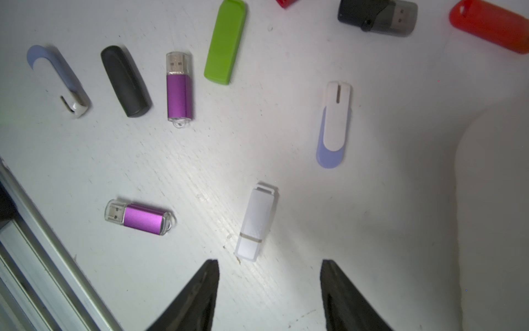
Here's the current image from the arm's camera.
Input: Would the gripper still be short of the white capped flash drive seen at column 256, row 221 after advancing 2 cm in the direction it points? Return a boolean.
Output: True
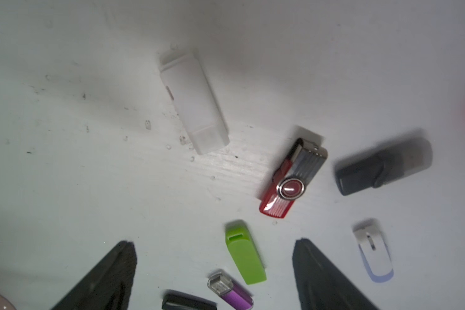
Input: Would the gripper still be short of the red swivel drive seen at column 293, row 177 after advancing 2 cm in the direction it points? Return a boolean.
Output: True
